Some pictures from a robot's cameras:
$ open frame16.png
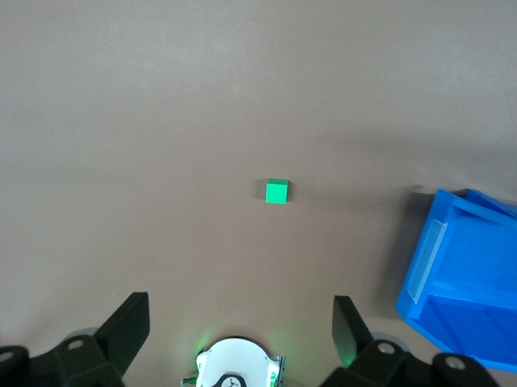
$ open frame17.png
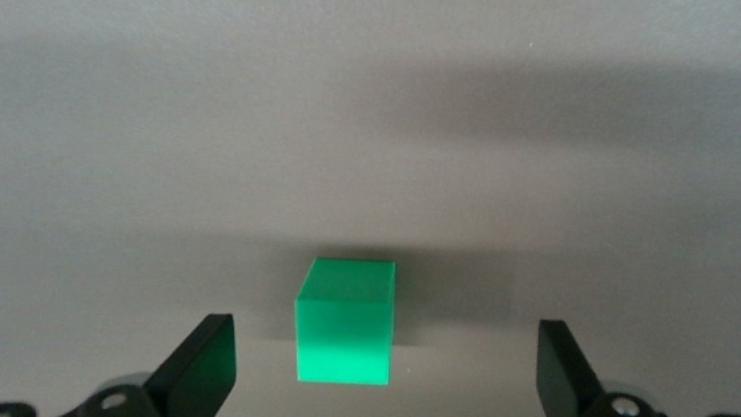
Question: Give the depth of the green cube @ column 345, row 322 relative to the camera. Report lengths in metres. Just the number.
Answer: 0.185

